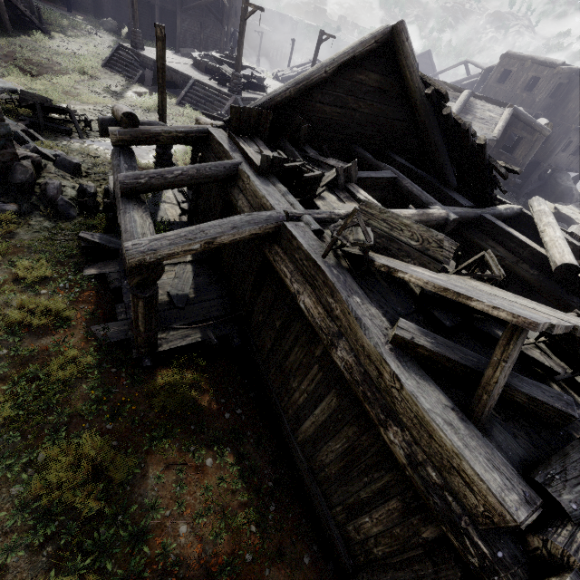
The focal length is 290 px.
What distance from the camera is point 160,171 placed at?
18.8ft

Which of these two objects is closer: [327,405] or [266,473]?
[327,405]

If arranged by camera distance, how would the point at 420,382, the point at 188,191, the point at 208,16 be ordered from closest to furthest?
the point at 420,382, the point at 188,191, the point at 208,16

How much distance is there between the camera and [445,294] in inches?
125

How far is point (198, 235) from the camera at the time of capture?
14.5 feet

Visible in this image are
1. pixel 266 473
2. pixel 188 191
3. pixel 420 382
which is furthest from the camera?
pixel 188 191

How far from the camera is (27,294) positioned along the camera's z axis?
6.05 meters

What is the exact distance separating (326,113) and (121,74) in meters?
21.3

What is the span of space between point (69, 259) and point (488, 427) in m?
8.93

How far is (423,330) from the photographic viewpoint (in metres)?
3.42

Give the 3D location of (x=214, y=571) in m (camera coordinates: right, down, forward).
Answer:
(-1.04, 3.86, 3.98)

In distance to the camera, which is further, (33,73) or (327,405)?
(33,73)

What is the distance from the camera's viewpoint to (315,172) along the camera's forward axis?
18.9 ft

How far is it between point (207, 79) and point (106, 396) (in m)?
23.7

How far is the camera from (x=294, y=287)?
456cm

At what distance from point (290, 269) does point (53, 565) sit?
483cm

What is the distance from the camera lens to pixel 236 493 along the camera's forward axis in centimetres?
477

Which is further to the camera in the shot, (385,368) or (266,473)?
(266,473)

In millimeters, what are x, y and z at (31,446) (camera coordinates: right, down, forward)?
(-3834, 2316, 4297)

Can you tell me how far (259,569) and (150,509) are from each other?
1.78 meters

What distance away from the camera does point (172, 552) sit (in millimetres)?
4004

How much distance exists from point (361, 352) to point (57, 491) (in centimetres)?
449

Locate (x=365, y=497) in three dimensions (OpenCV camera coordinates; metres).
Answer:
(0.99, 2.71, 3.79)
